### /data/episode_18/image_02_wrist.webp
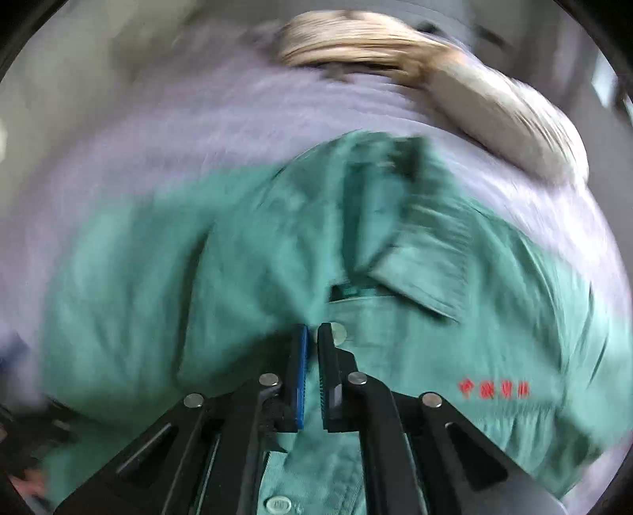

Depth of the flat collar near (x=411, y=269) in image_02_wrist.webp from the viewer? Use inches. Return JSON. {"value_in": 6.1}
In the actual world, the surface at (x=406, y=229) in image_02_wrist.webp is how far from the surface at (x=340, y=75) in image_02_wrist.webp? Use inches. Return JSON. {"value_in": 15.2}
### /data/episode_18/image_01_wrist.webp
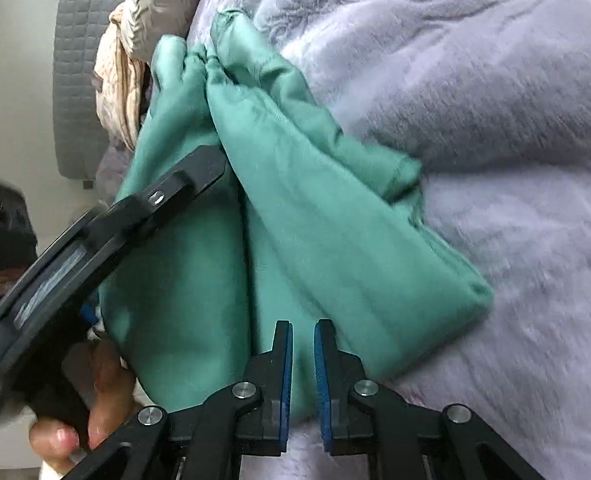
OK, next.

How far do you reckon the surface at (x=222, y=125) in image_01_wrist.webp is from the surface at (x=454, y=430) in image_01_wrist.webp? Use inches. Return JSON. {"value_in": 5.9}
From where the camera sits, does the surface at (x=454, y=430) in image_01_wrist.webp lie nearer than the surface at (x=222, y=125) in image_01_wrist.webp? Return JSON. {"value": true}
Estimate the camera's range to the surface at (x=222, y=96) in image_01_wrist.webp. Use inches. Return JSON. {"value_in": 5.6}
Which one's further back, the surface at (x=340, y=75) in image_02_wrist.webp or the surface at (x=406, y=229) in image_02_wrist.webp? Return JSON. {"value": "surface at (x=340, y=75) in image_02_wrist.webp"}
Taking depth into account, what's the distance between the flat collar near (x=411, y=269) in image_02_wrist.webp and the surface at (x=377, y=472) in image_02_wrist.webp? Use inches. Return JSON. {"value_in": 5.3}
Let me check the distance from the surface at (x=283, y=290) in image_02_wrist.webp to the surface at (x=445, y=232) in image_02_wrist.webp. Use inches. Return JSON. {"value_in": 5.0}
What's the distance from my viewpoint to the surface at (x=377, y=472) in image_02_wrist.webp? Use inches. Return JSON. {"value_in": 1.5}
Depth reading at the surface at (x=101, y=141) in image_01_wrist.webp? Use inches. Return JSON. {"value_in": 55.3}
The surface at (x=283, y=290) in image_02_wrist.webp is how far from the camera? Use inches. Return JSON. {"value_in": 5.1}
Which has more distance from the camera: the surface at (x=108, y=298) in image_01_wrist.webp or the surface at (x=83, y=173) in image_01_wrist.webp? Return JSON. {"value": "surface at (x=83, y=173) in image_01_wrist.webp"}
